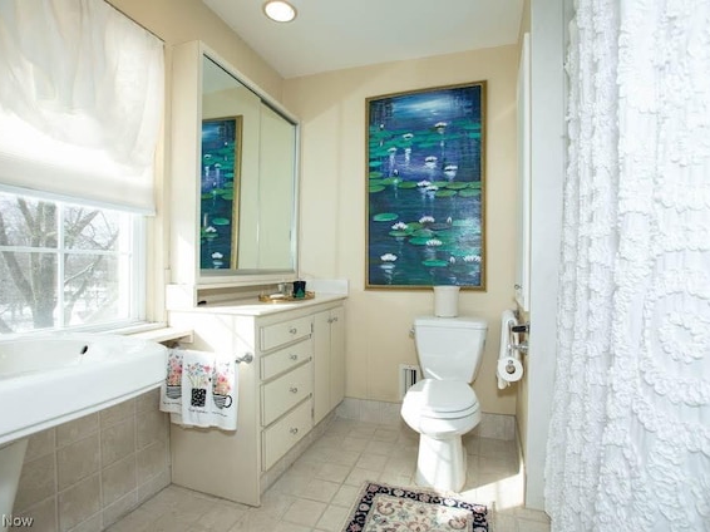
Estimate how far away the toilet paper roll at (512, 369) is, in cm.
175.3
